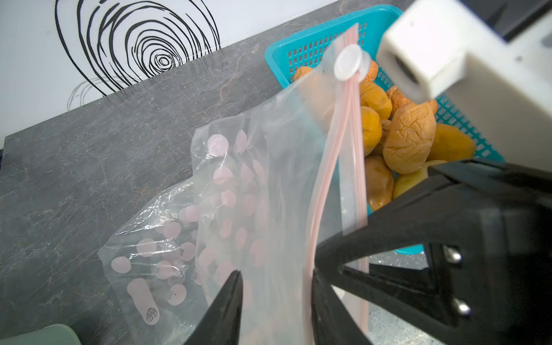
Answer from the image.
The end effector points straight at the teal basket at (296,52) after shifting 4 centimetres right and 11 centimetres up.
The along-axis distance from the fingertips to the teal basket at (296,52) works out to 34 centimetres.
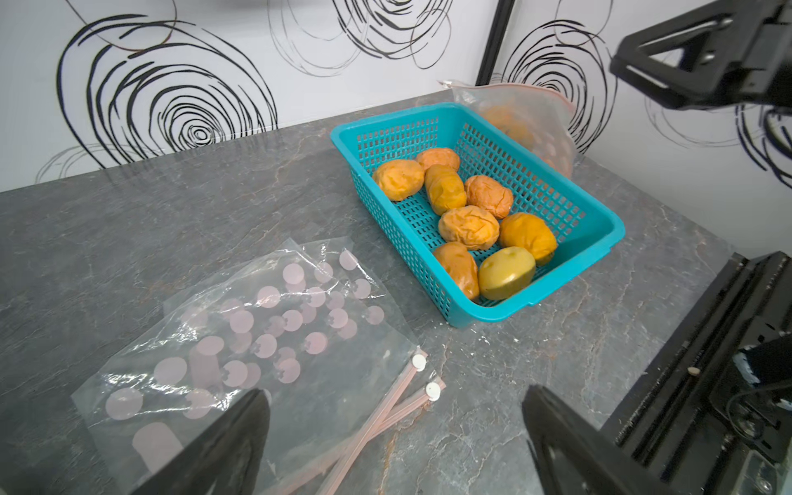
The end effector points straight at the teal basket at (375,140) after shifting 3 centimetres left and 3 centimetres up.
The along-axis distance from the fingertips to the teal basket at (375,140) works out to 43 centimetres.
